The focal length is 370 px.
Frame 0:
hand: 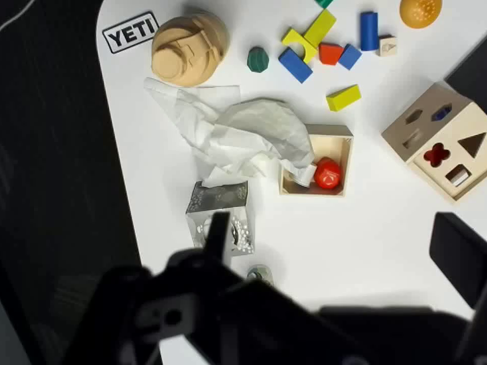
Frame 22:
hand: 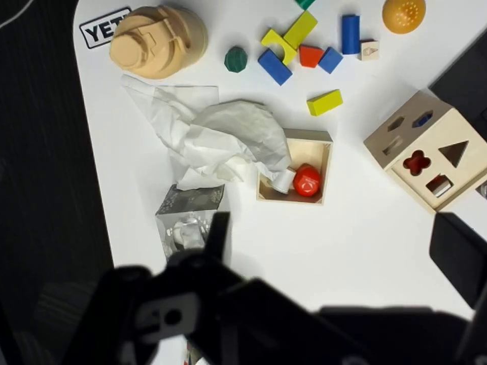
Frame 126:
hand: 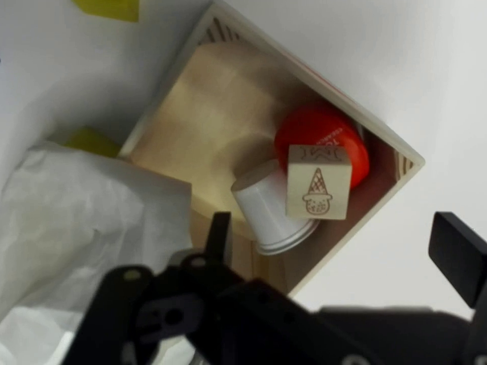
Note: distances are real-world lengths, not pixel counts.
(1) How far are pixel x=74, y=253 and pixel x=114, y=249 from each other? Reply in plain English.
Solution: ~1.7 inches
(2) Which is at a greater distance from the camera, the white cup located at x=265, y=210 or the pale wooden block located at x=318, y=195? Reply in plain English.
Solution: The white cup is the more distant one.
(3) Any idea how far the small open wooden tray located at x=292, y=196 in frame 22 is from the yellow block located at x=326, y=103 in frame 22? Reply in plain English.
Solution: I get 7.4 inches.
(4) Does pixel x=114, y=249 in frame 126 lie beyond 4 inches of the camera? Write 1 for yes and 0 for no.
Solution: 1
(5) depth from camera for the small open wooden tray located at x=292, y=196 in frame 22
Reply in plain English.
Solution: I'd estimate 28.5 inches.
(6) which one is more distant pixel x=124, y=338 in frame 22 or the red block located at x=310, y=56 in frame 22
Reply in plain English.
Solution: The red block located at x=310, y=56 in frame 22 is more distant.
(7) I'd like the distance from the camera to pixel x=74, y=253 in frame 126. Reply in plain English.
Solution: I'd estimate 7.8 inches.
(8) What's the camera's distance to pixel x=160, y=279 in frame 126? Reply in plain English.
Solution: 4.6 inches.
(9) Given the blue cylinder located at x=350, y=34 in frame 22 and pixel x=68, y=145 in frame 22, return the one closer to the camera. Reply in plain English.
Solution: The blue cylinder located at x=350, y=34 in frame 22, by the look of it.
